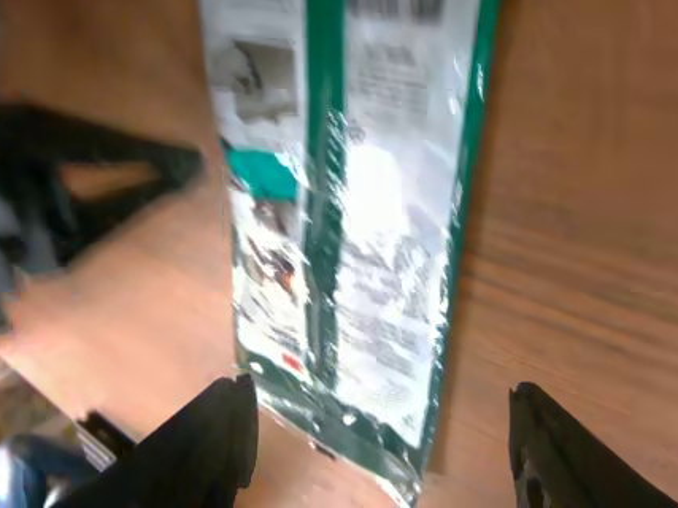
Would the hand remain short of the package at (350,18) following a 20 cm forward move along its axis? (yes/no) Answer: No.
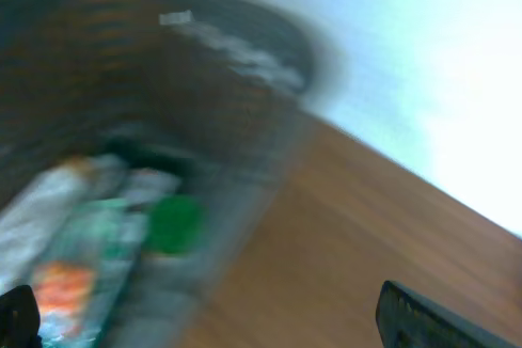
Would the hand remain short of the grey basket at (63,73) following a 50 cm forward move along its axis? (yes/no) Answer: No.
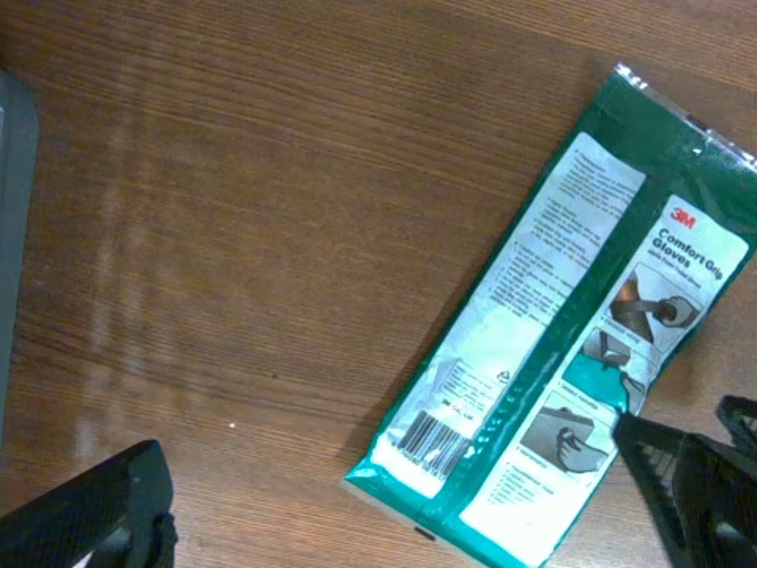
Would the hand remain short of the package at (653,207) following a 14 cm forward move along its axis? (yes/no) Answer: Yes.
